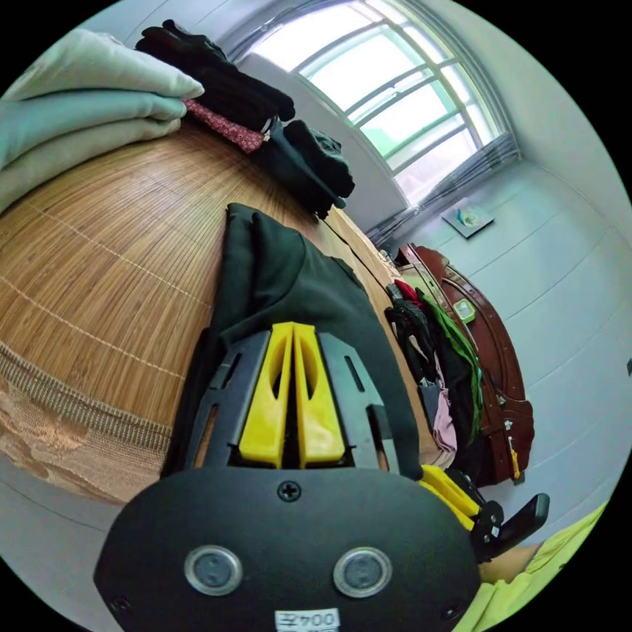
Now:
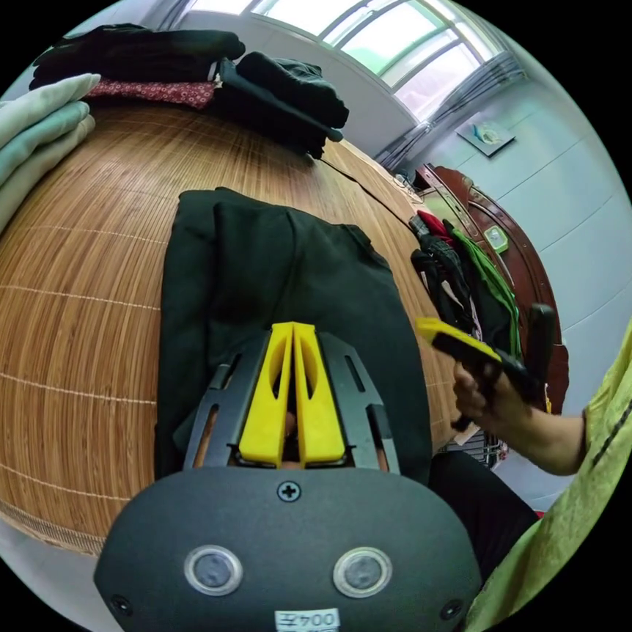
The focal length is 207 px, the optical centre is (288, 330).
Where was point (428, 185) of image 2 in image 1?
[408, 262]
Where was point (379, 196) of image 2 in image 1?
[364, 261]
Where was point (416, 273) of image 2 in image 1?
[388, 323]
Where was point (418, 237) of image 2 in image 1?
[392, 300]
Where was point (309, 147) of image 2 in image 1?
[317, 208]
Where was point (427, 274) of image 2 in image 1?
[397, 324]
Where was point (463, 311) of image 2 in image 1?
[427, 363]
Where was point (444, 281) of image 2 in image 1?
[411, 336]
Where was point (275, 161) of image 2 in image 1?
[294, 212]
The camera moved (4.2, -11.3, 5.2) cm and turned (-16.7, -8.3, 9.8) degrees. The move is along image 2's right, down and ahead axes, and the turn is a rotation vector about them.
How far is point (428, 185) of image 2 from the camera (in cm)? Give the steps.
Same point in image 1: (408, 262)
Lens distortion: too large to triangulate
Depth by eye ≈ 146.5 cm
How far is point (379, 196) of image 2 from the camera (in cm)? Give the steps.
Same point in image 1: (364, 261)
Lens distortion: too large to triangulate
Depth by eye ≈ 69.4 cm
